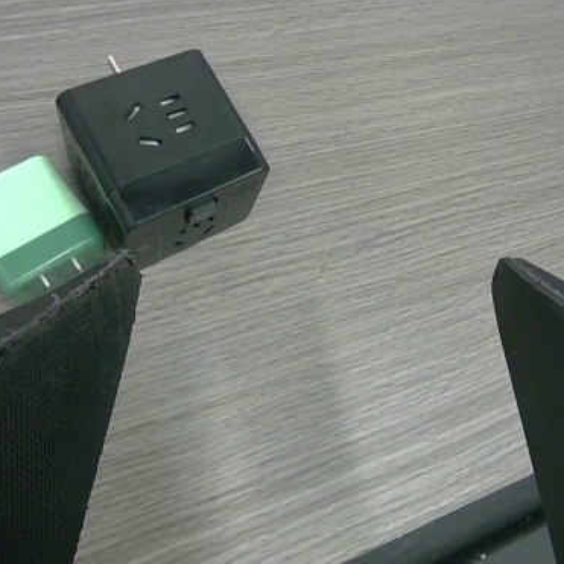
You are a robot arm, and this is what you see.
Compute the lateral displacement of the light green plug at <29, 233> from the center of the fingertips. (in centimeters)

11.1 cm to the left.

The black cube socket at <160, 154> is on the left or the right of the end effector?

Left.

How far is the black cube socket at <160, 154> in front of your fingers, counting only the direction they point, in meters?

0.070 m.

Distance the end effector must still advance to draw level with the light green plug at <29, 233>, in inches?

2.1 in.

